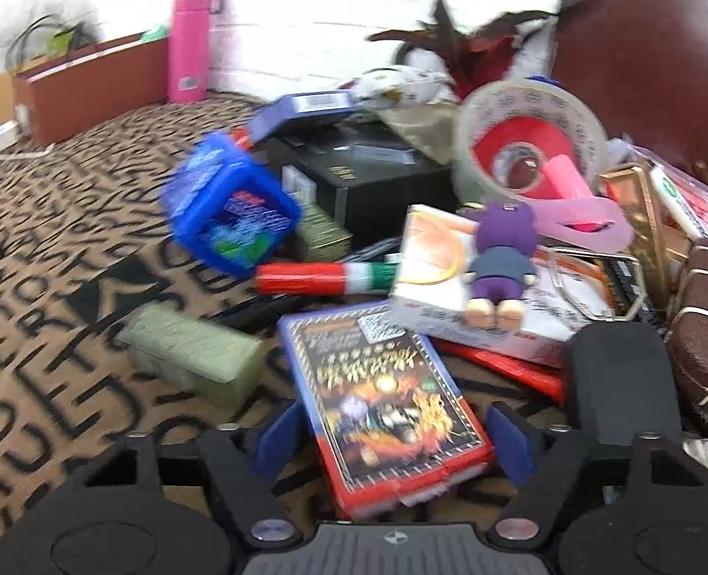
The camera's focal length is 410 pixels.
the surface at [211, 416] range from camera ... 6.1 inches
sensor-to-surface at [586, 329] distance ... 5.5 inches
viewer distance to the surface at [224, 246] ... 7.9 inches
